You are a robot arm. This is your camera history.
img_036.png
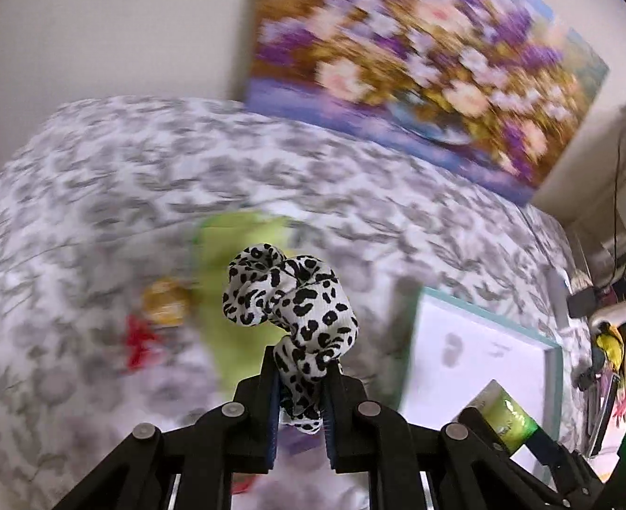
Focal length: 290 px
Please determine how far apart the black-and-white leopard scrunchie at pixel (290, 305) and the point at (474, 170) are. Approximately 515 mm
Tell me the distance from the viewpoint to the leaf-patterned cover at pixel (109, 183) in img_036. Approximately 333 mm
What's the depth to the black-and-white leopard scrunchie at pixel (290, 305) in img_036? Approximately 109 mm
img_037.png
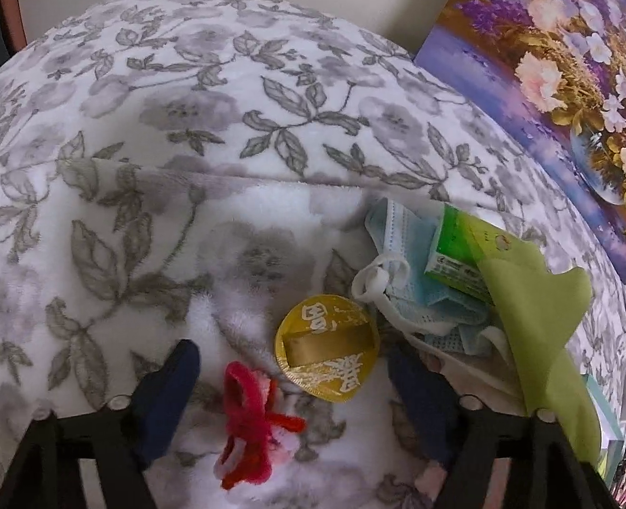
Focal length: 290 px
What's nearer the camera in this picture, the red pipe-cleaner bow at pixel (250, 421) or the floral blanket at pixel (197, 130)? The red pipe-cleaner bow
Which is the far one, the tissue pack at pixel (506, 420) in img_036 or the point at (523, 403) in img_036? The point at (523, 403) in img_036
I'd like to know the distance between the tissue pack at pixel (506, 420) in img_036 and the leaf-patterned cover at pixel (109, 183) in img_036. Approximately 510 mm
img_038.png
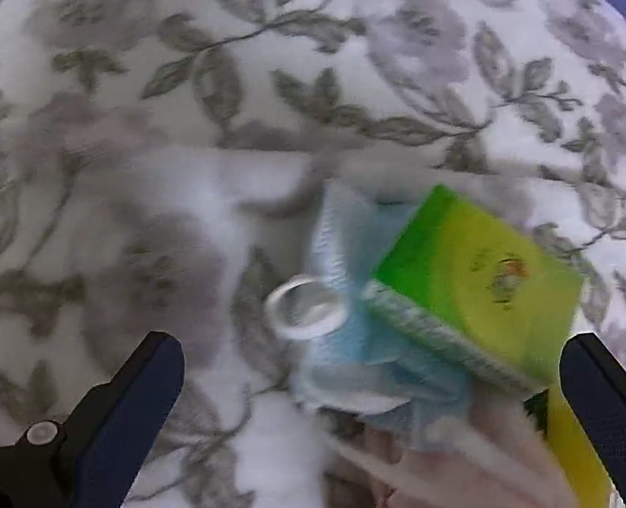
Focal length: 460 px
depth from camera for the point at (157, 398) Approximately 101 mm
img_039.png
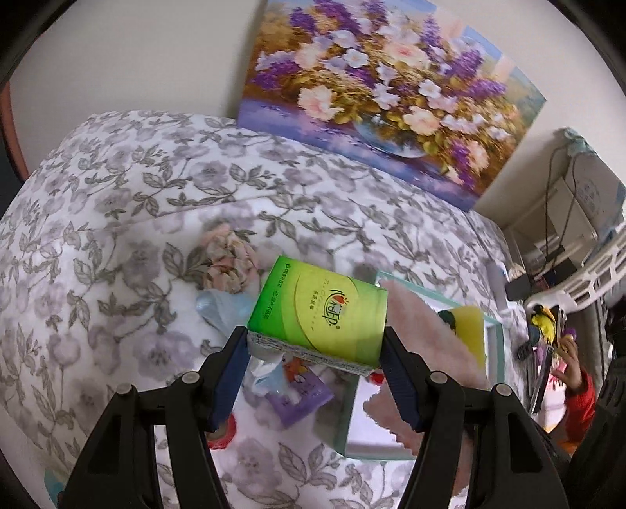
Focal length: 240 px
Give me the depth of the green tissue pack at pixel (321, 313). Approximately 109 mm
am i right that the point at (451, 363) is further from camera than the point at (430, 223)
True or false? False
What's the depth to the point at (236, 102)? Approximately 434 mm
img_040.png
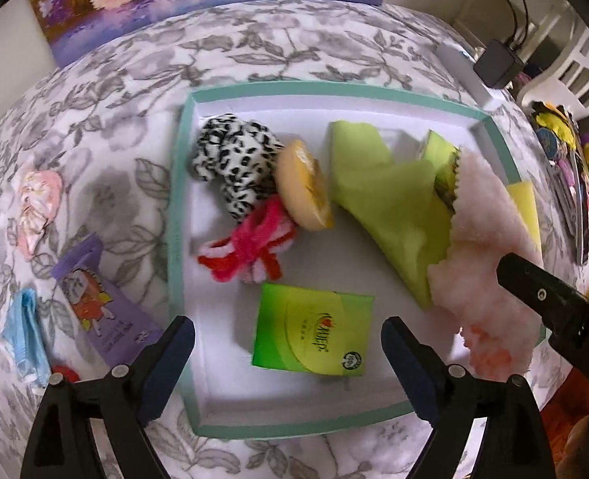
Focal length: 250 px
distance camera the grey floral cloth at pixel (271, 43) Approximately 220 mm
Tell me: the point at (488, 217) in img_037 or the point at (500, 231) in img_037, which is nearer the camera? The point at (500, 231) in img_037
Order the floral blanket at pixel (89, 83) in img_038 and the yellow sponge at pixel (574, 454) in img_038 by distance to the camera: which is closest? The yellow sponge
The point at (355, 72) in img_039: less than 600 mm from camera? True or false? True
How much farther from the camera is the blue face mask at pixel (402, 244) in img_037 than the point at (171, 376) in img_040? 63 mm
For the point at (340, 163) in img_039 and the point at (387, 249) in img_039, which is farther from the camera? The point at (340, 163) in img_039
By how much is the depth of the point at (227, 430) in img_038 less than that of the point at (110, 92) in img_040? 28 mm
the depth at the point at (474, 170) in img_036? Approximately 472 mm
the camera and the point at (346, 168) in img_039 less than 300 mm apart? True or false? False
